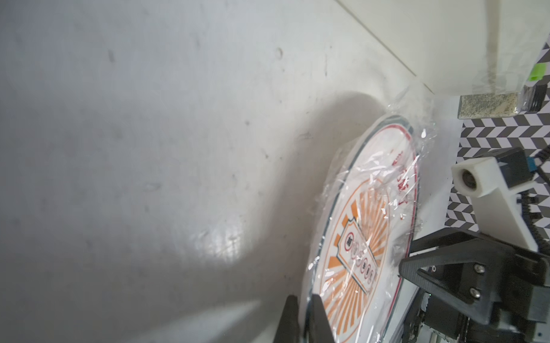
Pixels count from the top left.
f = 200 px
Report the depth value at pixel column 259, row 169. 7.8 cm
Depth reading at pixel column 152, row 259? 5.8 cm
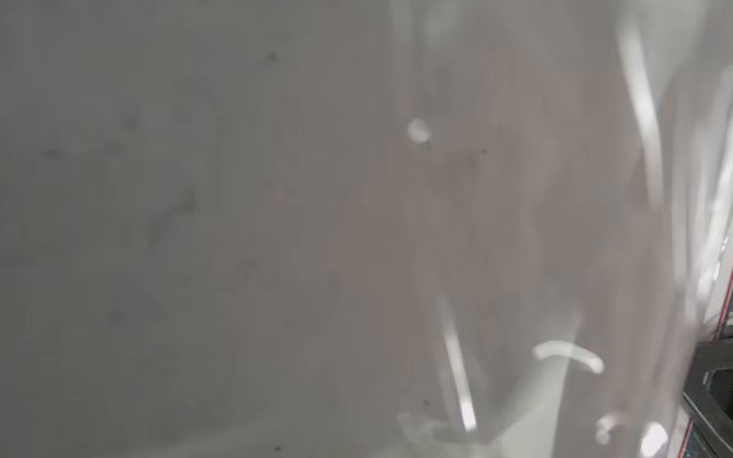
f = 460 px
Report the depth value at pixel column 84, row 351. 6.3 cm
Depth reading at pixel column 244, row 78? 6.7 cm
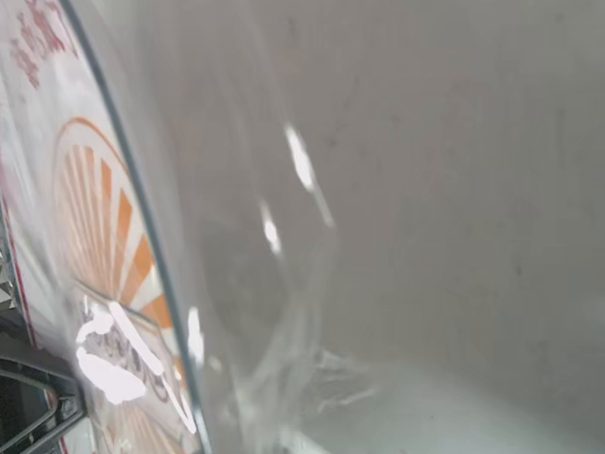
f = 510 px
Report the depth value at pixel column 508, row 121. 8.4 cm
Depth reading at pixel column 570, row 153? 8.1 cm
